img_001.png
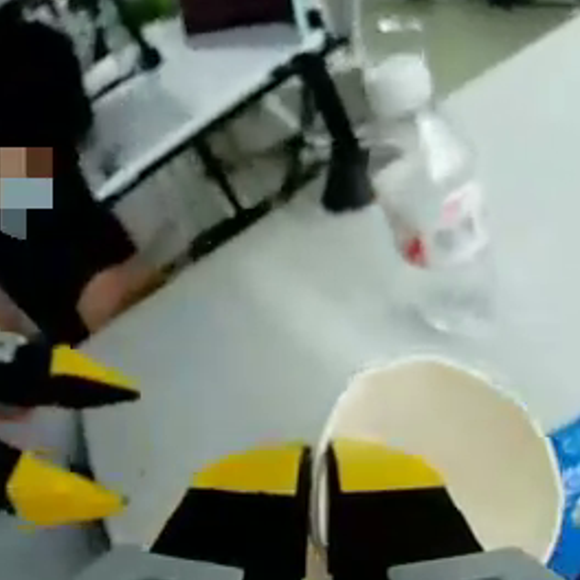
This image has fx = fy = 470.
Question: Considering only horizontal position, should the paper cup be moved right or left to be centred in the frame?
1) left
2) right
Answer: 1

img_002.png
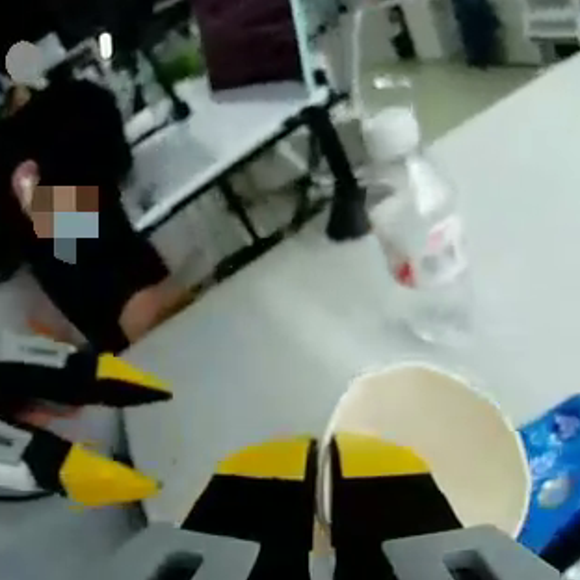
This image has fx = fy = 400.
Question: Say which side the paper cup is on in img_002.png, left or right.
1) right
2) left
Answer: 1

